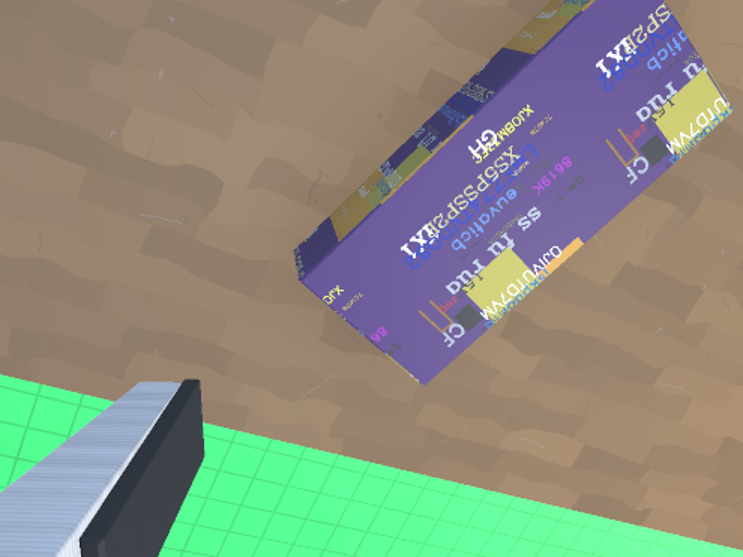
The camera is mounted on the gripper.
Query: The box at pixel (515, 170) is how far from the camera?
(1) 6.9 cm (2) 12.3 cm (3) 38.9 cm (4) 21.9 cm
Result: (4) 21.9 cm
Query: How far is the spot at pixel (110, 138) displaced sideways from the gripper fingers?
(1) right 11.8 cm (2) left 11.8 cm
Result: (2) left 11.8 cm
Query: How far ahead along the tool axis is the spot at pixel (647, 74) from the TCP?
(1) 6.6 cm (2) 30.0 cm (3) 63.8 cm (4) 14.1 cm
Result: (4) 14.1 cm
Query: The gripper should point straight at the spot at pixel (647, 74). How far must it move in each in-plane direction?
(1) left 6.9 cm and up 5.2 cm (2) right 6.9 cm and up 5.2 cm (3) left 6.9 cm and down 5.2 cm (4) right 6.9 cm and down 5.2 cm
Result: (2) right 6.9 cm and up 5.2 cm
